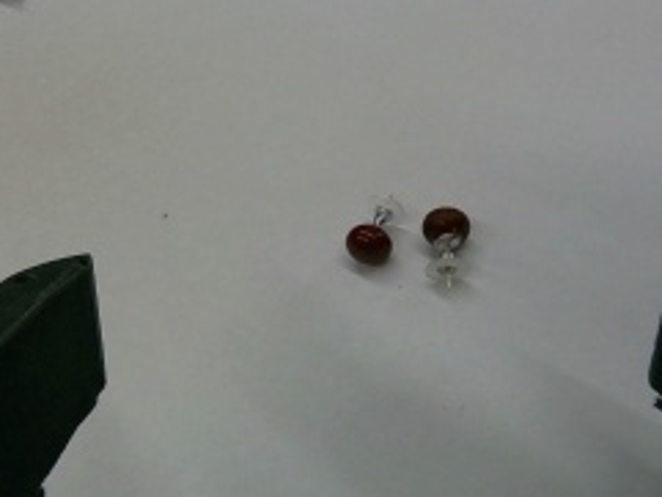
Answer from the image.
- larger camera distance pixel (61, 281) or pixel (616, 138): pixel (616, 138)
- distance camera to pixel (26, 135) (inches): 8.4
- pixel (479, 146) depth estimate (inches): 6.6
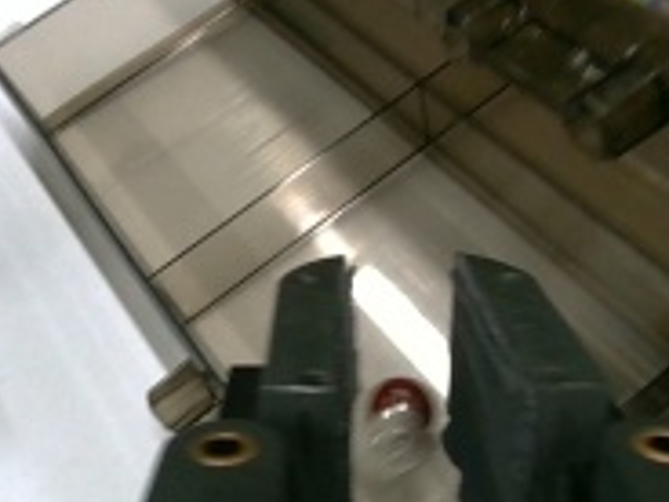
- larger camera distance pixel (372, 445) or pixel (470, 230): pixel (470, 230)
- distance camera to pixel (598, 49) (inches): 4.1
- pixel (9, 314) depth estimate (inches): 6.8
